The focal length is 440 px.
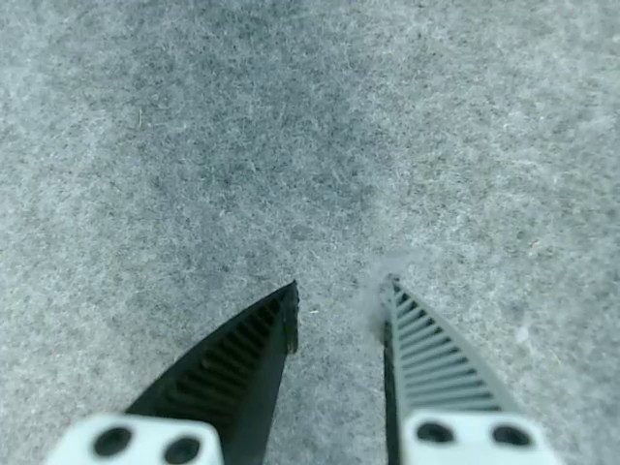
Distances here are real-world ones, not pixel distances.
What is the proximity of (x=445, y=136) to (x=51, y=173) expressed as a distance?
0.151 metres

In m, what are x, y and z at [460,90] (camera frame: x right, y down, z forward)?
(0.054, -0.051, 0.157)

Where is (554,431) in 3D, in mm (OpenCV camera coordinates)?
(88, 71, 157)

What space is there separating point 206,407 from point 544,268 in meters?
0.127

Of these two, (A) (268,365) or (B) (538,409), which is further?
(B) (538,409)

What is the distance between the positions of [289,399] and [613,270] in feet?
0.408

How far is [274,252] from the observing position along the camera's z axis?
0.540ft

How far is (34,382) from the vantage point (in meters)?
0.174

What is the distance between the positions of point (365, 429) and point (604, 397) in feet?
0.281

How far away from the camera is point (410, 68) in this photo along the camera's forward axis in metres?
0.158

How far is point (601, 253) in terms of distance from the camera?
6.04 inches

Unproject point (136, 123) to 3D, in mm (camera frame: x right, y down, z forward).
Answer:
(-66, -42, 169)

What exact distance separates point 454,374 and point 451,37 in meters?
0.121

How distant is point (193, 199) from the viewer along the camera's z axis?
167 mm

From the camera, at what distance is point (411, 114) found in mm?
159

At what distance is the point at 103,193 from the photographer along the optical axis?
171mm

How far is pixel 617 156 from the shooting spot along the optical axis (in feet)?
0.499

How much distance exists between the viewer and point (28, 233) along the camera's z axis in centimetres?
17.4

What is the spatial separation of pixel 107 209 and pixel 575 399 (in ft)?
0.614

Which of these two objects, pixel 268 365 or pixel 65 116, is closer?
pixel 268 365
